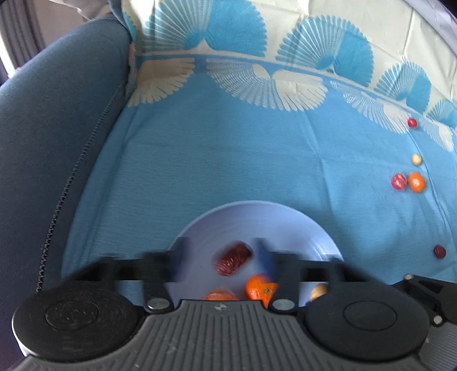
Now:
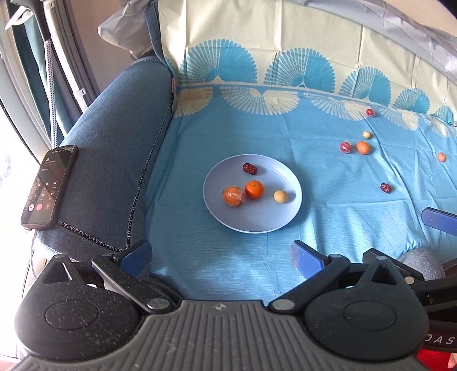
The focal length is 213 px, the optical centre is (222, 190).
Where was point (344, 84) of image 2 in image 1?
[382, 78]
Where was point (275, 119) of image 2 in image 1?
[295, 120]
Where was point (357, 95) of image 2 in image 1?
[394, 95]
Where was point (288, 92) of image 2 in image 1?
[310, 76]
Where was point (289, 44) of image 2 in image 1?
[320, 7]
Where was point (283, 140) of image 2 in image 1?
[310, 161]
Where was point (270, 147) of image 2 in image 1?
[289, 177]
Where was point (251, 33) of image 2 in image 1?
out of view
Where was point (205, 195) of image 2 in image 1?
hidden
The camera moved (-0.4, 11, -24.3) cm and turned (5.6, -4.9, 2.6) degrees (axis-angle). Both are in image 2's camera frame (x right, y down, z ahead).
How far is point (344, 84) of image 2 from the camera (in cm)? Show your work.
In image 1: (382, 78)
Lens distortion: too large to triangulate
Depth by eye ≈ 62.1 cm
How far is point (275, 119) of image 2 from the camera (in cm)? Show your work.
In image 1: (295, 120)
Lens distortion: too large to triangulate
Depth by eye ≈ 58.1 cm
